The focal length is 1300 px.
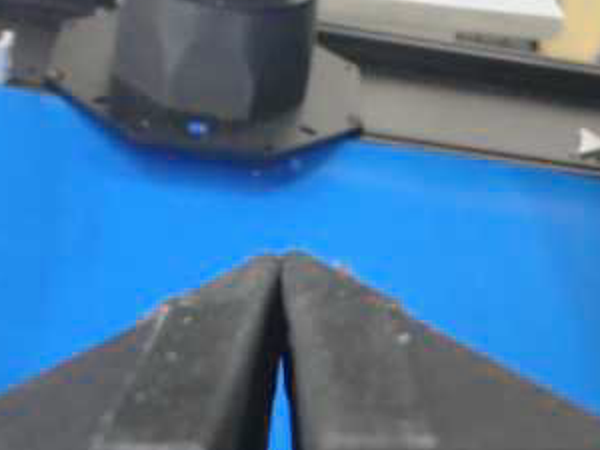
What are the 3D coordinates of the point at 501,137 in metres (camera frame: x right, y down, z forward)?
(0.130, -0.057, 0.841)

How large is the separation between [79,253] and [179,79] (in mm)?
127

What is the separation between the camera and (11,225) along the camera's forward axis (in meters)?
0.63

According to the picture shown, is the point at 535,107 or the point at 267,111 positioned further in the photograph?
the point at 535,107

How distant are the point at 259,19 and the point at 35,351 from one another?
225 mm

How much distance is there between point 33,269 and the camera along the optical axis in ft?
1.97

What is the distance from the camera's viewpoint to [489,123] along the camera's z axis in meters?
0.85

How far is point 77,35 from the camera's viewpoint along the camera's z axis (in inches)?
30.87

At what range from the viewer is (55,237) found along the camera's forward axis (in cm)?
62.6

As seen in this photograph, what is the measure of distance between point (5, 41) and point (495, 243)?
328mm

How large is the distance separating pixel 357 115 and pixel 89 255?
0.715ft

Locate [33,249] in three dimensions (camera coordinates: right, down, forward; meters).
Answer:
(-0.126, 0.011, 0.614)

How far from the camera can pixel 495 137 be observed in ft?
2.75

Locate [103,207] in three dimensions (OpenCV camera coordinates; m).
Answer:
(-0.100, -0.009, 0.657)

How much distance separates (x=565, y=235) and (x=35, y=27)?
0.38 metres

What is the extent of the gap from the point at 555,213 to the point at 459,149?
0.08m

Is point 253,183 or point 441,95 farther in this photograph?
point 441,95

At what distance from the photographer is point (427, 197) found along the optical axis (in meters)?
0.73

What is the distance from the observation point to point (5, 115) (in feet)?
2.37

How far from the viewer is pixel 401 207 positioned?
712 mm
